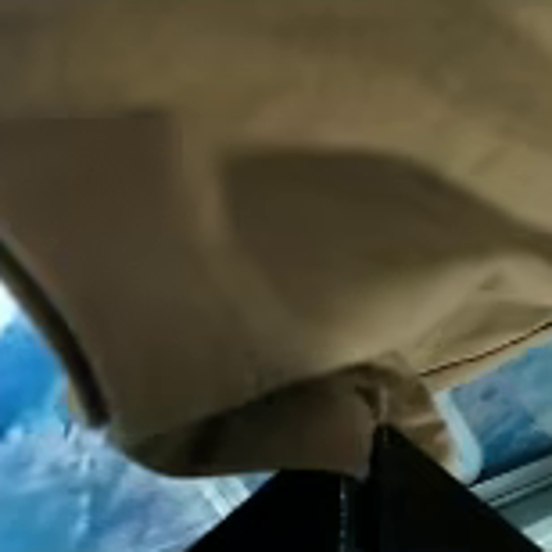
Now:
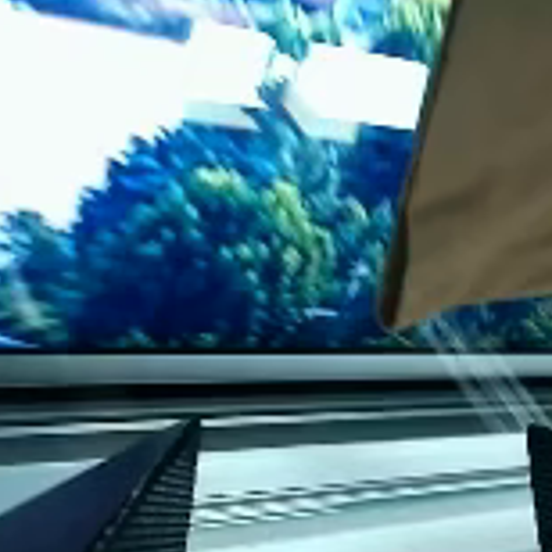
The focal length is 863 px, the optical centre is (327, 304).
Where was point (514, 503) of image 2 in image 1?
out of view
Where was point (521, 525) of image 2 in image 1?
out of view
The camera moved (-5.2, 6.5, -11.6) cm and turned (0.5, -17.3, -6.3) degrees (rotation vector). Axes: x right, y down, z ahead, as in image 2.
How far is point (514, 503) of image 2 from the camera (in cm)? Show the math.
Match in image 1: out of view, so can't triangulate
Depth by eye ≈ 42.7 cm
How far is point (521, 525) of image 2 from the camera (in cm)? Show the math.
Match in image 1: out of view, so can't triangulate
Depth by eye ≈ 44.2 cm
